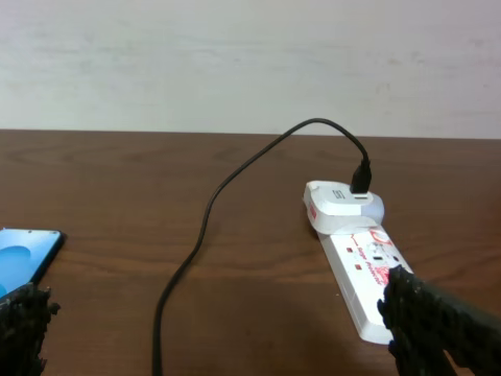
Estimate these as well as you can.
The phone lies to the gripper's left.
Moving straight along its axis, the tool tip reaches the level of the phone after 7.5 in.
